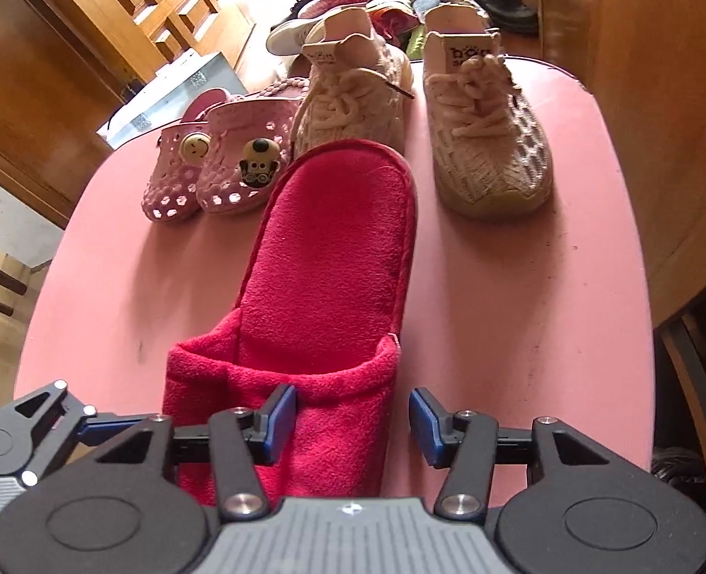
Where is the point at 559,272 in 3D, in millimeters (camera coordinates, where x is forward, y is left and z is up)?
(167, -105, 8)

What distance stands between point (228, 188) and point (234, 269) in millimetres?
54

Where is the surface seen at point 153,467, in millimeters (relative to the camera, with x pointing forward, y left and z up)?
(64, 43, -38)

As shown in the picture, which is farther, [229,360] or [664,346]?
[664,346]

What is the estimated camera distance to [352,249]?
152 millimetres

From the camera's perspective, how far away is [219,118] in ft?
0.770

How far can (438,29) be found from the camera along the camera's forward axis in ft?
0.636

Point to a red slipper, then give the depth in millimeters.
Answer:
[327,271], 153 millimeters

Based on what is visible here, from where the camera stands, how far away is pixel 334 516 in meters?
0.051

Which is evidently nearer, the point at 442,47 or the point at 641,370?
the point at 641,370

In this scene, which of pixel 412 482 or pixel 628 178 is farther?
pixel 628 178

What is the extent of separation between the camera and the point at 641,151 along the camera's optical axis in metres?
0.206

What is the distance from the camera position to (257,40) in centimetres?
103.3

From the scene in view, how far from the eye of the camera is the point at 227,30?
91.9 centimetres

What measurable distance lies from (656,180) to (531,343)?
0.177 metres

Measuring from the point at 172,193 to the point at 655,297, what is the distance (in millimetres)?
389

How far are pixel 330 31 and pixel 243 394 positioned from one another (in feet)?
0.781

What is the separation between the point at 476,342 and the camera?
16.8 cm
